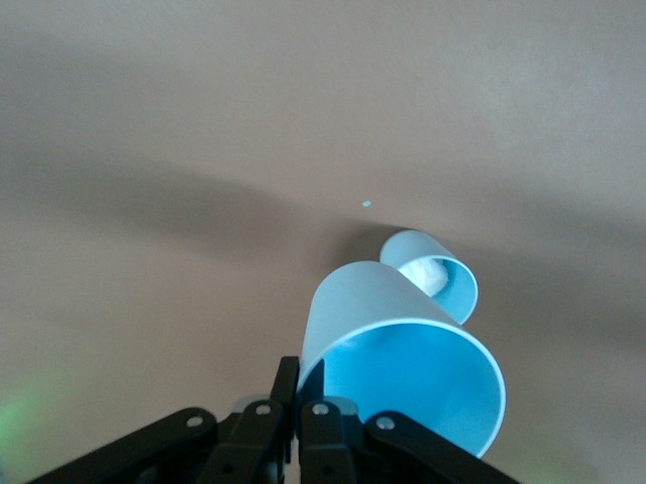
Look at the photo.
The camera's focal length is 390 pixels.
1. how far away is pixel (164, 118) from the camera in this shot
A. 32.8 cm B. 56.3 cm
A
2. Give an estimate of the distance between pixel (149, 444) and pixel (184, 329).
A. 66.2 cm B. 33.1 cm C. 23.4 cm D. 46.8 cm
B
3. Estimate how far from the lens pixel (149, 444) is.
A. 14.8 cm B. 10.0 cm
B
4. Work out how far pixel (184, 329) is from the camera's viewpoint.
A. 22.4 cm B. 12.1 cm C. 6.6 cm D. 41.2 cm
D
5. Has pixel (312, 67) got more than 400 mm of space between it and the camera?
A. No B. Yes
A
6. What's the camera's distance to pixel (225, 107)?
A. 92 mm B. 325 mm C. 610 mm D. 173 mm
B
